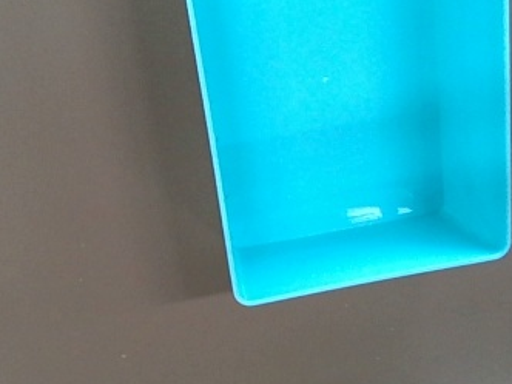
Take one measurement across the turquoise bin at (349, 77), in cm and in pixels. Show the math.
True span ≈ 25.4 cm
Edges: (204, 101), (508, 52)
Span in the image = √((508 − 204)² + (101 − 52)²) = 308 px
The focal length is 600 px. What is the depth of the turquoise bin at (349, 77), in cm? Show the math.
Distance = focal length × true span / span in the image = 600 × 25.4 / 308 = 49.5 cm
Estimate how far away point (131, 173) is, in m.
0.56
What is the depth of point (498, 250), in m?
0.49
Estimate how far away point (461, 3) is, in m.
0.51
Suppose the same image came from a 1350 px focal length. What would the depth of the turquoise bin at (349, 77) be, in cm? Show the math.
Distance = focal length × true span / span in the image = 1350 × 25.4 / 308 = 111.3 cm
